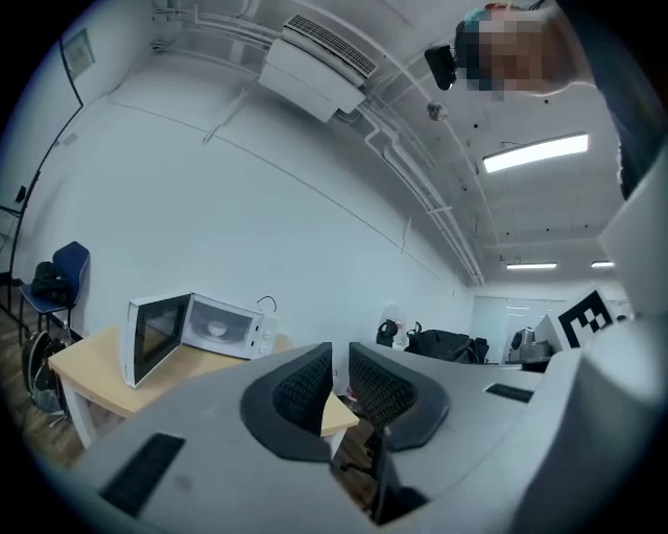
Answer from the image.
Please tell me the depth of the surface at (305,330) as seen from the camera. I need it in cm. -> About 129.0cm.
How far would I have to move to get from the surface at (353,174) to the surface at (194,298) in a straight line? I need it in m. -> About 1.859m.
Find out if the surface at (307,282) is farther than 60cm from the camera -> Yep.
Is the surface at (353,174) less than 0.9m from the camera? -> Nope.
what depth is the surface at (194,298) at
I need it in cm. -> About 50.6cm.
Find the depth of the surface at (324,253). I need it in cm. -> About 143.5cm.
